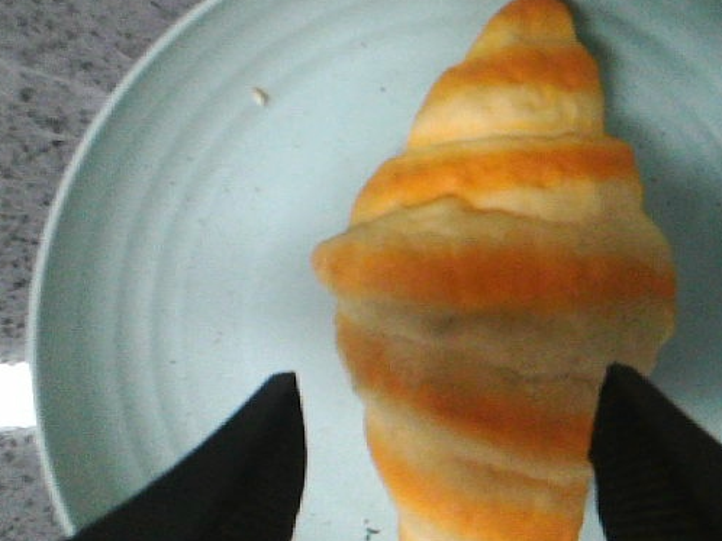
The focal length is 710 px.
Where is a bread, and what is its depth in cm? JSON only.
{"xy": [500, 266], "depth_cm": 14.2}
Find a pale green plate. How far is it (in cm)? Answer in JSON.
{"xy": [179, 295], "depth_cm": 18.5}
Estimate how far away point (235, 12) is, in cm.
16.7
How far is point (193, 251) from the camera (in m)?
0.185
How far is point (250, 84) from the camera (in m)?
0.181
